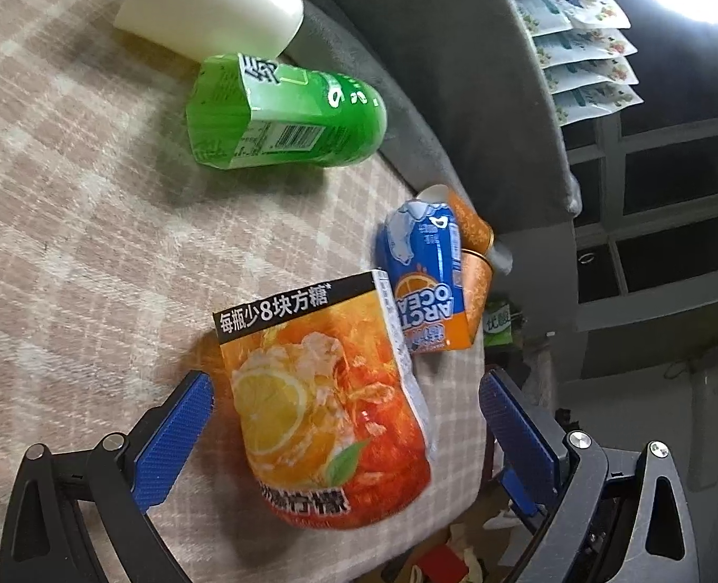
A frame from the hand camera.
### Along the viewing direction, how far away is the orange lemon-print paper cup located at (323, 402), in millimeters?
around 104 mm

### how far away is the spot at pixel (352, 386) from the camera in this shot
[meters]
around 0.106 m

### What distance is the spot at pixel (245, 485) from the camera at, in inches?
around 5.4 in

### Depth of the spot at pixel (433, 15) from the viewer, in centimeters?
around 20.7 cm

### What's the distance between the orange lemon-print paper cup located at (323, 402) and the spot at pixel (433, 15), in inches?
around 12.3 in

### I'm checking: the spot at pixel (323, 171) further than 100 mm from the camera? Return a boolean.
true

